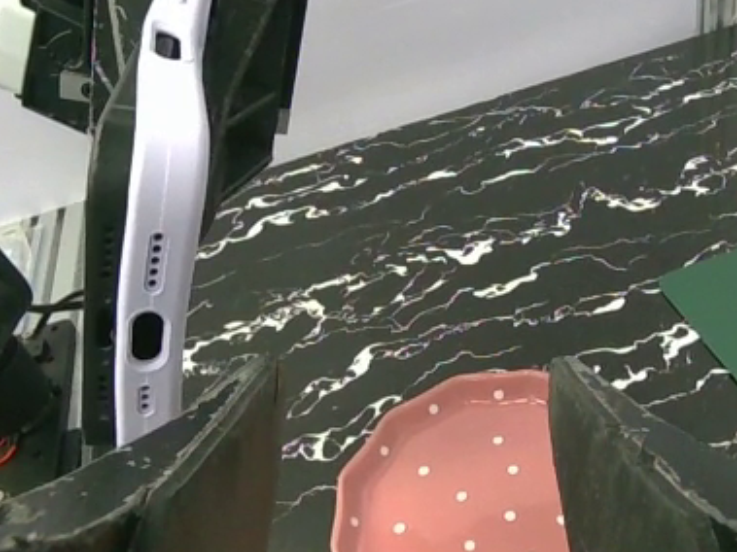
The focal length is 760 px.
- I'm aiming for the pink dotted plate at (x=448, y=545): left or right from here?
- Right
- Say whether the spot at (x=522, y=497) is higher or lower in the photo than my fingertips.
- Lower
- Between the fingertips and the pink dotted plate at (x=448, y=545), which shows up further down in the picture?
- The pink dotted plate at (x=448, y=545)
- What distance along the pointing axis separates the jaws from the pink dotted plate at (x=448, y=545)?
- 7.9 cm
